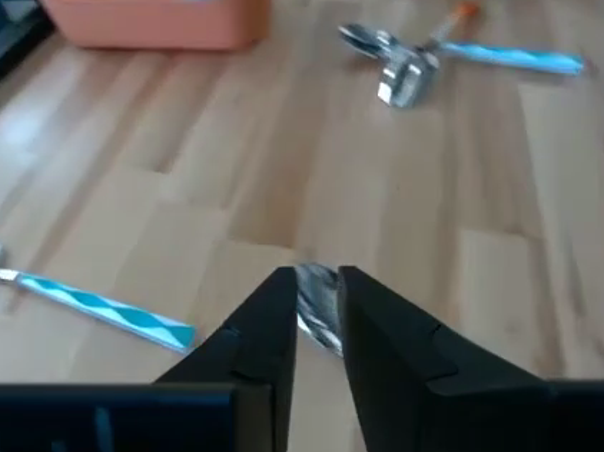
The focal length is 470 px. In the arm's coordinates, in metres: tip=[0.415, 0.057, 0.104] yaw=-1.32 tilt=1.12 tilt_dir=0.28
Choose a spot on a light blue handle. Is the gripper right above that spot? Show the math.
Light blue handle: at (149, 325)
Going straight down, the gripper lands at: (324, 442)
Offset right in the image ≈ -0.080 m
Offset up in the image ≈ 0.051 m
Image right, in the arm's axes = (cos(yaw), sin(yaw)) = (cos(-1.32), sin(-1.32)) = (0.248, -0.969)
Image up, in the arm's axes = (-sin(yaw), cos(yaw)) = (0.969, 0.248)
Move = offset right × image right + offset up × image up = -0.080 × (0.248, -0.969) + 0.051 × (0.969, 0.248) = (0.030, 0.090) m
New position = tip + move = (0.415, 0.057) + (0.030, 0.090) = (0.445, 0.147) m
Length of the move = √(0.030² + 0.090²) = 0.095 m
Lined up (within 0.02 m)? 0.095 ≥ 0.02, so no
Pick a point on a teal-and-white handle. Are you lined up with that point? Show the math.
Teal-and-white handle: at (550, 62)
Going straight down, the gripper lands at: (324, 442)
Offset right in the image ≈ 0.182 m
Offset up in the image ≈ 0.249 m
Image right, in the arm's axes = (cos(yaw), sin(yaw)) = (cos(-1.32), sin(-1.32)) = (0.248, -0.969)
Image up, in the arm's axes = (-sin(yaw), cos(yaw)) = (0.969, 0.248)
Move = offset right × image right + offset up × image up = 0.182 × (0.248, -0.969) + 0.249 × (0.969, 0.248) = (0.286, -0.115) m
New position = tip + move = (0.415, 0.057) + (0.286, -0.115) = (0.701, -0.058) m
Length of the move = √(0.286² + (-0.115)²) = 0.308 m
Lined up (within 0.02 m)? 0.308 ≥ 0.02, so no
